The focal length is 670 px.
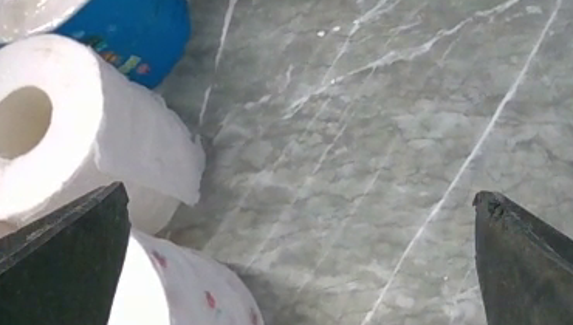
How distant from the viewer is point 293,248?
0.397 metres

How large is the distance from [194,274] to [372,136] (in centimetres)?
13.6

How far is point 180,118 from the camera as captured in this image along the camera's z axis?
0.449m

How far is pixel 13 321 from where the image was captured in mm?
100

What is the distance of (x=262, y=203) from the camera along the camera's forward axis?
0.412m

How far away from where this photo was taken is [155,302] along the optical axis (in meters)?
0.288

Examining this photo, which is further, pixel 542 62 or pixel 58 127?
pixel 542 62

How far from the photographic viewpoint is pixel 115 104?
355mm

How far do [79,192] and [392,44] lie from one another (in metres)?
0.203

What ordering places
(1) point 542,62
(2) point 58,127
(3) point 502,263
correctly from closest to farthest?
(3) point 502,263 < (2) point 58,127 < (1) point 542,62

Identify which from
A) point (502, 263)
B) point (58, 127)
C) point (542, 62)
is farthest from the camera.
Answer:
point (542, 62)

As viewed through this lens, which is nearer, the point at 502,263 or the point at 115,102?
the point at 502,263

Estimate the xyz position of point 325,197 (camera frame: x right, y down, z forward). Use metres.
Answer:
(0.024, 0.020, 0.399)

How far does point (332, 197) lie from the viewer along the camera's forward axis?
1.304ft

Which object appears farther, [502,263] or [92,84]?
[92,84]

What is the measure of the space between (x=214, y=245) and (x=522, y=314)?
1.035 ft

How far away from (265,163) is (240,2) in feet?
0.394

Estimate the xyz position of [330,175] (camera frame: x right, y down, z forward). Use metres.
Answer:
(0.027, 0.007, 0.402)

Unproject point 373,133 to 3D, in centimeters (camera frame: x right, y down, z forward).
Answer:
(5.3, -1.7, 40.0)

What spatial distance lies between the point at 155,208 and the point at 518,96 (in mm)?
221

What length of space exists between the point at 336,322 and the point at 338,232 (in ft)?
0.164

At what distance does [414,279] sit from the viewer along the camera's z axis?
368 millimetres

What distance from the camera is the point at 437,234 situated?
37.1 cm
